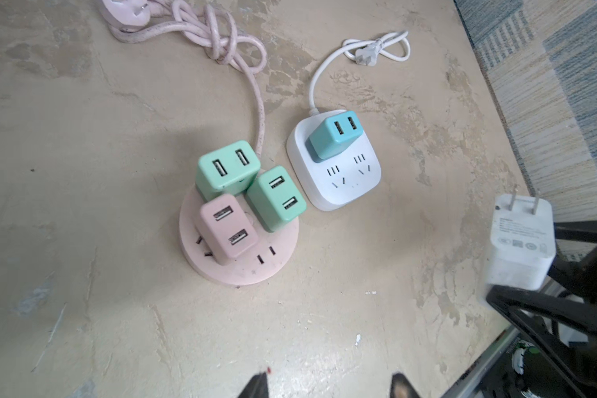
After a quarter turn counterclockwise, is the white power strip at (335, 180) below or above the white plug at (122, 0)?
=> Above.
Suppose the arm on whichever side of the frame is closer handles the white plug. Is that the left-side arm?
=> Yes.
If the image were displayed upside down on a monitor, which of the white plug or the white power strip would a viewer see further down the screen?
=> The white plug.
In OpenGL-style texture coordinates with v = 0 at the bottom of the image, which has the smaller v, the white power strip or the white plug?
=> The white power strip.
